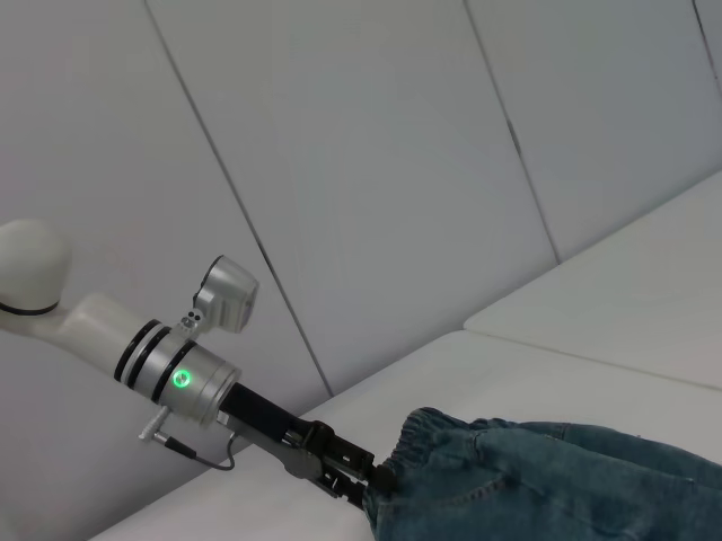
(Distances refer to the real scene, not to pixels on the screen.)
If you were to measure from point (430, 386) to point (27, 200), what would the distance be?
47.8 centimetres

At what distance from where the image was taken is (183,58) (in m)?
0.749

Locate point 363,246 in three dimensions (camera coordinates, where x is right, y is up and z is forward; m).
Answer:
(-0.006, 0.033, 0.861)

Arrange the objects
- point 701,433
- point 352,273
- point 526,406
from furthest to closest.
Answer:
point 352,273, point 526,406, point 701,433

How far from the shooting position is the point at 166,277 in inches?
30.51

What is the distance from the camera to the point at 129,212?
2.460 feet

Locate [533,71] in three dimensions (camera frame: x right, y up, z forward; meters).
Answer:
(0.218, 0.267, 0.912)

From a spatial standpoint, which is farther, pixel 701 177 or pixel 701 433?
pixel 701 177

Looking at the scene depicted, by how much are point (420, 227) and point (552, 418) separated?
34.7 cm

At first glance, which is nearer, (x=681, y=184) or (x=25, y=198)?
(x=25, y=198)

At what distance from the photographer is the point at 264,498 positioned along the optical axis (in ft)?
2.288

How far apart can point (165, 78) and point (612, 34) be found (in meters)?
0.603

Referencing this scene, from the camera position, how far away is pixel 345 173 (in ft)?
2.741

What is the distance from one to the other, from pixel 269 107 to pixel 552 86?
392mm

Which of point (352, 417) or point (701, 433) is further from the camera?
point (352, 417)

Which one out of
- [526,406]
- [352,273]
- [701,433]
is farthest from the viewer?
[352,273]

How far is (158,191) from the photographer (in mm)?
757

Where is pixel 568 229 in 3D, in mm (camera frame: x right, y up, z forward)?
(284, 61, 974)

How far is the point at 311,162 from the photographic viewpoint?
32.18 inches

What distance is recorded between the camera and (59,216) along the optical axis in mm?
726

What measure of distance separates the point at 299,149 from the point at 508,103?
293mm

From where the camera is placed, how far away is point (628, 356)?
2.176 ft

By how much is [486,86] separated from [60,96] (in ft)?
1.665
